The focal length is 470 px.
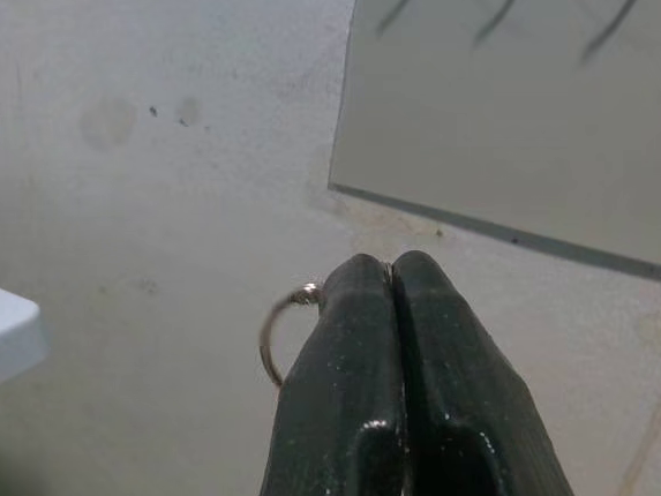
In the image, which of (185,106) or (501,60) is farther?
(185,106)

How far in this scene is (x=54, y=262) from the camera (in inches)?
22.64

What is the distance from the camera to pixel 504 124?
0.295 m

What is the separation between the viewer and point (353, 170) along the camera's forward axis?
0.358 m

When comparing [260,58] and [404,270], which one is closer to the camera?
[404,270]

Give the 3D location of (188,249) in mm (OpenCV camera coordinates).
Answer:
(-138, 2, 465)

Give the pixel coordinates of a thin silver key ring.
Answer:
[279, 333]

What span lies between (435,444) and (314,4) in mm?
344

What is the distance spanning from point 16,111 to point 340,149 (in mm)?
397

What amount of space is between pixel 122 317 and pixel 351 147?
0.351m

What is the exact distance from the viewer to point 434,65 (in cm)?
30.7

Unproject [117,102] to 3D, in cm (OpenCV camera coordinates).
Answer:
(-20.3, -13.9, 45.5)

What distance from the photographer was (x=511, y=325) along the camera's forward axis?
33.2 centimetres

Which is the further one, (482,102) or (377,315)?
(482,102)

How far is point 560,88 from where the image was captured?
0.274 m

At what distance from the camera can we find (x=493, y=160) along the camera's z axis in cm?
30.5

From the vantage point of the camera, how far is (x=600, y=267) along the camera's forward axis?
292 millimetres

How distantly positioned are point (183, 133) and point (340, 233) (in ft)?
0.567
